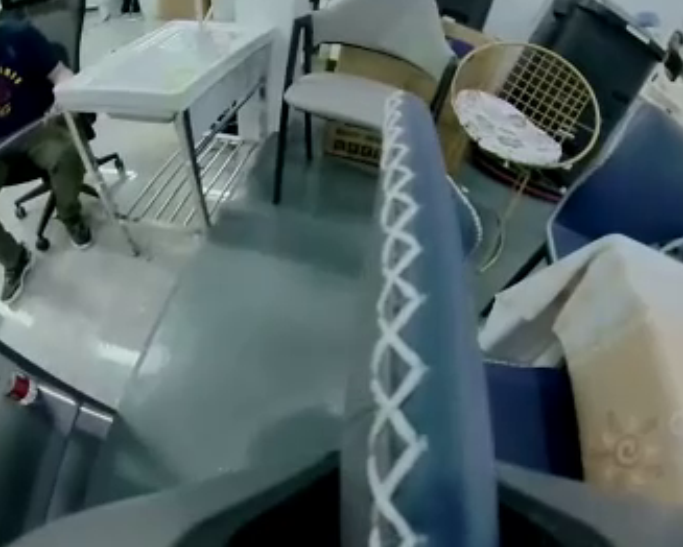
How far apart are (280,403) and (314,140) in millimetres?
1132

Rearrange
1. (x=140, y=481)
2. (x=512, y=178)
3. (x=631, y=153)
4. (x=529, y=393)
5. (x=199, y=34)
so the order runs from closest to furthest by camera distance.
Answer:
(x=529, y=393), (x=631, y=153), (x=140, y=481), (x=199, y=34), (x=512, y=178)

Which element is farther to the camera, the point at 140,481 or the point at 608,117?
the point at 608,117

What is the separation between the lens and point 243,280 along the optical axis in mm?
999

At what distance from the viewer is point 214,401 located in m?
0.767

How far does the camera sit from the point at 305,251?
109.9cm

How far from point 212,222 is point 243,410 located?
0.684m

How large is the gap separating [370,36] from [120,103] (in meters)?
0.815

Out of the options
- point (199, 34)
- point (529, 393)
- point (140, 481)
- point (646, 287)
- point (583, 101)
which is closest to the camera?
point (646, 287)

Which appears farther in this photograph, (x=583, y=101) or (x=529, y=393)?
(x=583, y=101)

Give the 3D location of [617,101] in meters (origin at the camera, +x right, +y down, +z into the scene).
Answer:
(1.288, -0.879, 1.082)

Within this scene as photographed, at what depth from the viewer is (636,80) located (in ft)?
3.207

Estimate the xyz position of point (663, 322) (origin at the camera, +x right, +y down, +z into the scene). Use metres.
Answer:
(0.429, 0.059, 0.290)

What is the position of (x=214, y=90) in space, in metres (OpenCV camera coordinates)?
(-0.391, -0.548, 0.870)

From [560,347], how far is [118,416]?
1081mm

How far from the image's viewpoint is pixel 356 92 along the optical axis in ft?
3.136

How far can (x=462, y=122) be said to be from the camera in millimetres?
882

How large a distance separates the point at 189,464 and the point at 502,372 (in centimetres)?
74.5

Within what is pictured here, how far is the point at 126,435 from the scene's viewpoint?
2.240ft

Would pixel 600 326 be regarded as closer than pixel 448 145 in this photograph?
Yes

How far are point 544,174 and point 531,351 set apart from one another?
1365mm

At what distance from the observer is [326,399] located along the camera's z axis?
805 millimetres

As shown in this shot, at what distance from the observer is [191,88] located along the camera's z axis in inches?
29.27
